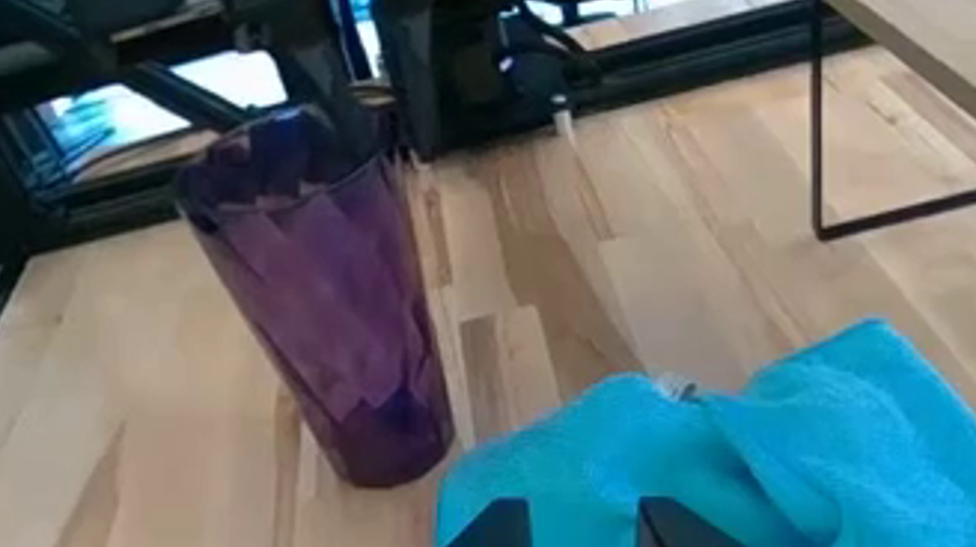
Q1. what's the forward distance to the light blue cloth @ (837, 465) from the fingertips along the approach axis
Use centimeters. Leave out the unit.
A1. 21.0

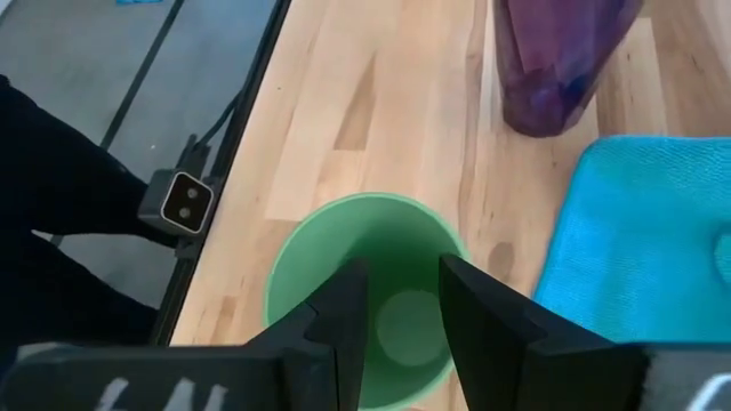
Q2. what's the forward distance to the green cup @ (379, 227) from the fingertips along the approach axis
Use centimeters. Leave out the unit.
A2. 7.2

